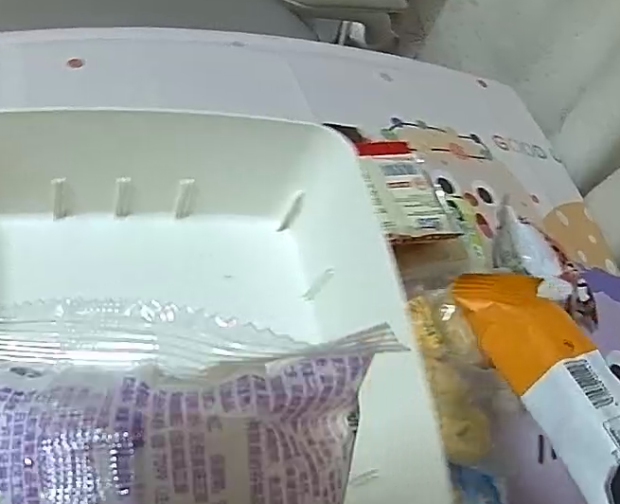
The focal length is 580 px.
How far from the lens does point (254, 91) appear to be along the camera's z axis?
484 mm

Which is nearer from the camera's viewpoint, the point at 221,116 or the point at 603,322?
the point at 221,116

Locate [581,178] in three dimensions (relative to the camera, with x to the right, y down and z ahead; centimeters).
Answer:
(31.8, -10.3, 63.1)

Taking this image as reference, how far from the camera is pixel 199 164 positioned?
34.1cm

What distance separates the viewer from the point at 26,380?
0.09 metres

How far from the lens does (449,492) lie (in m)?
0.24

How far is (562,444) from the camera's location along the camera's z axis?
7.02 inches

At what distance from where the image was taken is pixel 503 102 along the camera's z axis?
0.66 metres

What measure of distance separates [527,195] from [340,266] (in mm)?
309

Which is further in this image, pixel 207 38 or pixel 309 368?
pixel 207 38

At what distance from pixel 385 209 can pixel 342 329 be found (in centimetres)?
8.4

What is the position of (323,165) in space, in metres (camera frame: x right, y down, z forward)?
(0.009, -0.053, 0.353)

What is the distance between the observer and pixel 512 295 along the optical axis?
0.21 m

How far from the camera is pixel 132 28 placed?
485mm

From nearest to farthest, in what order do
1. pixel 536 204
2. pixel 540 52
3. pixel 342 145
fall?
pixel 342 145 → pixel 536 204 → pixel 540 52

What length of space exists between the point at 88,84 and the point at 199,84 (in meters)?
0.09

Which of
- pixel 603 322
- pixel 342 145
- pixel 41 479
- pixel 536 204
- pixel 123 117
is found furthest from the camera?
pixel 536 204

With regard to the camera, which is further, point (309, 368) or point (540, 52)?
point (540, 52)

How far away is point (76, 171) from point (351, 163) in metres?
0.16

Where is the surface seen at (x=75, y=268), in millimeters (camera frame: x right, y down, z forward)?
(-137, 6, 326)

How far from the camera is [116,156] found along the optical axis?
31.8cm

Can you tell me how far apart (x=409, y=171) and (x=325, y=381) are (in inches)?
12.63

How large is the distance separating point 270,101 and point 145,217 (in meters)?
0.17
